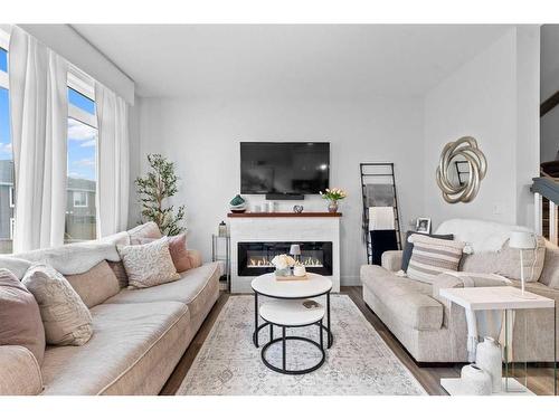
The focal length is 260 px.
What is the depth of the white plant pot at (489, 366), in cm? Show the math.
Opposite edges: (492, 337), (492, 392)
Real span ≈ 32.3 cm
Span in pixels = 392 - 337 = 55 px
Distance = focal length × real span / span in pixels = 260 × 32.3 / 55 = 152.7 cm
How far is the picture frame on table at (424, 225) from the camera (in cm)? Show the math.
Opposite edges: (423, 217), (423, 234)
Real span ≈ 22.6 cm
Span in pixels = 234 - 217 = 17 px
Distance = focal length × real span / span in pixels = 260 × 22.6 / 17 = 345.6 cm
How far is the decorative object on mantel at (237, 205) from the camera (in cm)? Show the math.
Opposite edges: (237, 194), (237, 213)
Real span ≈ 25.7 cm
Span in pixels = 213 - 194 = 19 px
Distance = focal length × real span / span in pixels = 260 × 25.7 / 19 = 351.7 cm
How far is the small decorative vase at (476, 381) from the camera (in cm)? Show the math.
Opposite edges: (460, 379), (491, 379)
Real span ≈ 17.4 cm
Span in pixels = 491 - 460 = 31 px
Distance = focal length × real span / span in pixels = 260 × 17.4 / 31 = 145.9 cm
